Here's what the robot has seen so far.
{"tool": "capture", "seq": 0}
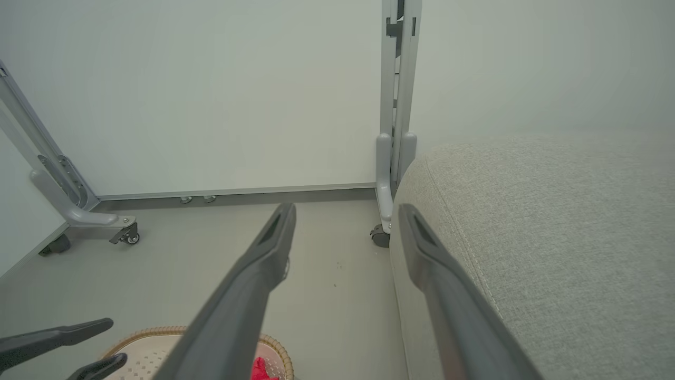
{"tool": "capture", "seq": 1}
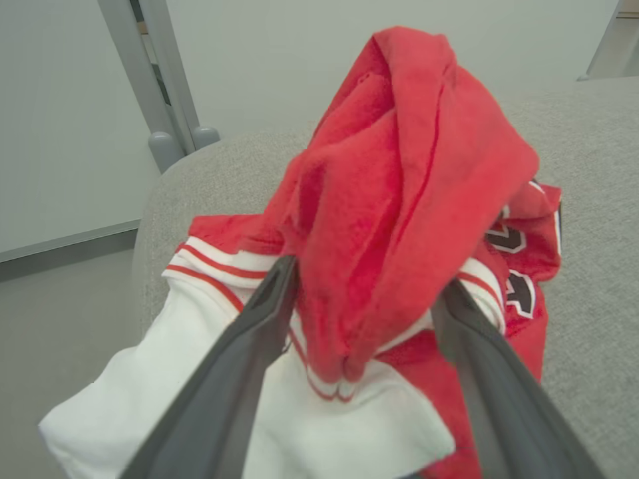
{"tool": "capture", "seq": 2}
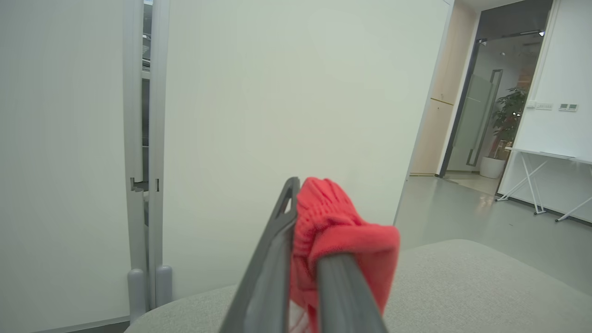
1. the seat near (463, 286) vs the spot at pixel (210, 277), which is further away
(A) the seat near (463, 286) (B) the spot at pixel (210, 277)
(B)
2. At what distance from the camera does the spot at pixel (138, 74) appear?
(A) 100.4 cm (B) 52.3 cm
(B)
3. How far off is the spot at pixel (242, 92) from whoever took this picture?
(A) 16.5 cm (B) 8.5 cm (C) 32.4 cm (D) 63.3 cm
(D)
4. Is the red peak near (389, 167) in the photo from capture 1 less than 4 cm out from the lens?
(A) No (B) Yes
(A)
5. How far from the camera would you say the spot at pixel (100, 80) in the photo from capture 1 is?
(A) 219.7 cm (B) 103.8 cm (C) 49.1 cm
(C)
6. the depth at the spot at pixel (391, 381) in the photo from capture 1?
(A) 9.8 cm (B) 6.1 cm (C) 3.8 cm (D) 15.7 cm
(A)
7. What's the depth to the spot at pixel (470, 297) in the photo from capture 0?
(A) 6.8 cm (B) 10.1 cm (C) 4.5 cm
(A)
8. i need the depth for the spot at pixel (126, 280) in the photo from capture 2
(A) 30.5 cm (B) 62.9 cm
(B)
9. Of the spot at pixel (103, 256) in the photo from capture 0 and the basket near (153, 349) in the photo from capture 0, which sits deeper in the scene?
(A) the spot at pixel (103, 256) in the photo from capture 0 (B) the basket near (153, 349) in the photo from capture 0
(A)
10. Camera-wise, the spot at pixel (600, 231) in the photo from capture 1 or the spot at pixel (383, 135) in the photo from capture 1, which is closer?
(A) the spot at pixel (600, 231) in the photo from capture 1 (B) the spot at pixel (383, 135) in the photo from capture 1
(B)
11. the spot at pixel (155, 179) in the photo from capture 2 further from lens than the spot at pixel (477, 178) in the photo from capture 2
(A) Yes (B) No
(B)
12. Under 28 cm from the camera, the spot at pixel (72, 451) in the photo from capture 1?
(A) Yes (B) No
(A)
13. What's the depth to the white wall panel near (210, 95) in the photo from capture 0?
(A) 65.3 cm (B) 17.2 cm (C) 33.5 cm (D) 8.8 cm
(A)
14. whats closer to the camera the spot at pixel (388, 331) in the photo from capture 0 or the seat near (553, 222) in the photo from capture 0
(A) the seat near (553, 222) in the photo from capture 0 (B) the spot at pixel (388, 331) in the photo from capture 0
(A)
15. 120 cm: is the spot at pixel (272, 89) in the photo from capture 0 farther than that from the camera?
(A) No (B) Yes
(A)
